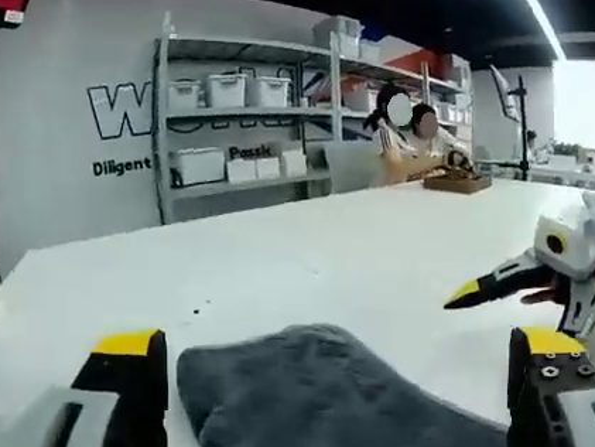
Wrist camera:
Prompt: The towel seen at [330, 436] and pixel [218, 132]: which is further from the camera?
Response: Measured from the camera, the farther of the towel seen at [330, 436] and pixel [218, 132] is pixel [218, 132].

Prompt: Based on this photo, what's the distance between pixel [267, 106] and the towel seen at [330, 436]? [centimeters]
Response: The 3D distance between pixel [267, 106] and the towel seen at [330, 436] comes to 226.7 cm.

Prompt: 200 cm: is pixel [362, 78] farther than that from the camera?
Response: Yes

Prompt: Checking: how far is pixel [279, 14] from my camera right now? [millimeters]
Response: The estimated depth of pixel [279, 14] from the camera is 2685 mm.

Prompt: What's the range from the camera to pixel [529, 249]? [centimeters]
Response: In this image, the depth of pixel [529, 249] is roughly 27.7 cm.

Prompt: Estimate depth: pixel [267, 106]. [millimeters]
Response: Pixel [267, 106] has a depth from the camera of 2175 mm.

